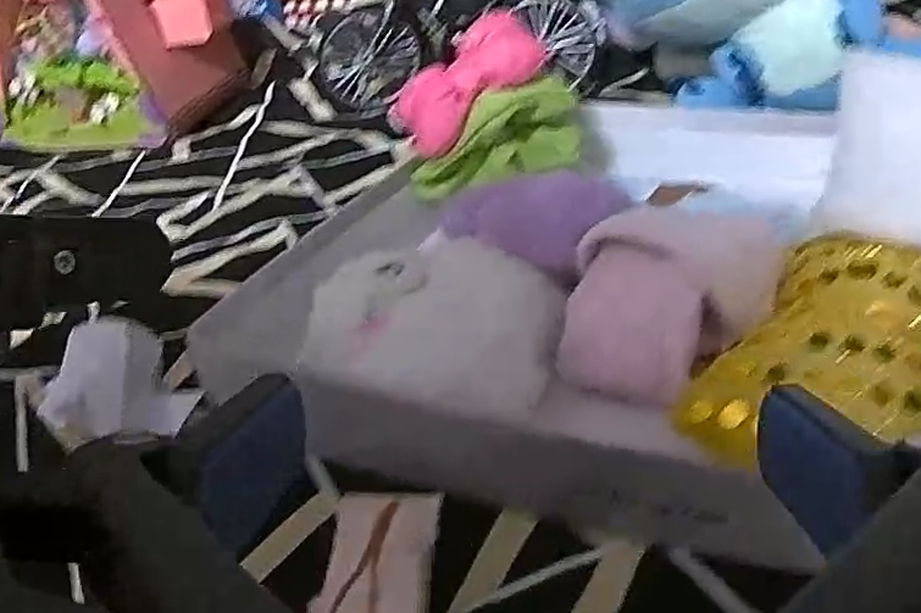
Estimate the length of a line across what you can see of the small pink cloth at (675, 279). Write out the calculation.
True size ≈ 5.9 cm
Edge pixels: (650, 403), (689, 211)
Apparent size = √((689 − 650)² + (403 − 211)²) = 196 px
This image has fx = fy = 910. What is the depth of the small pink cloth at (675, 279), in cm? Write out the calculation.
Distance = focal length × true size ÷ apparent size = 910 × 5.9 ÷ 196 = 27.4 cm
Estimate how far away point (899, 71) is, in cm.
25.8
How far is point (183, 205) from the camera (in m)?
0.46
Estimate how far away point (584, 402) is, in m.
0.26
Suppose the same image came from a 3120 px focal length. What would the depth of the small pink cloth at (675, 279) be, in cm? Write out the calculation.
Distance = focal length × true size ÷ apparent size = 3120 × 5.9 ÷ 196 = 93.9 cm
